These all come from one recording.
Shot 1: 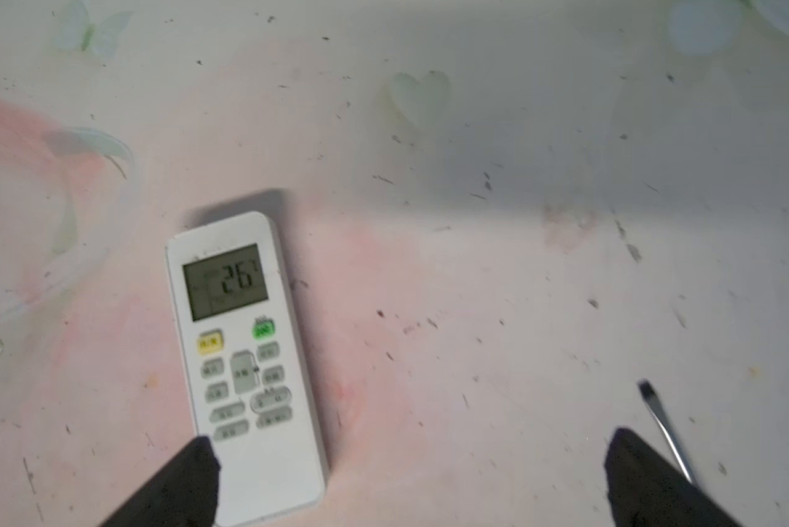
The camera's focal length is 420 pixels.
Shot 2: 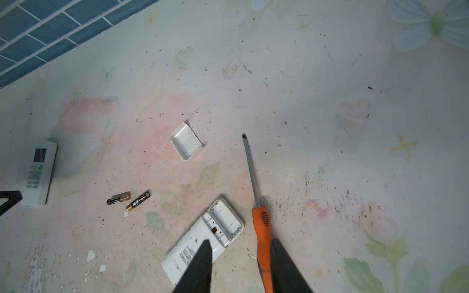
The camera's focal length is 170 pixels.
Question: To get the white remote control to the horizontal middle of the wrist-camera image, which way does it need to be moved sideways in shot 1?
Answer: right

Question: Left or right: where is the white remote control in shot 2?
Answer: left

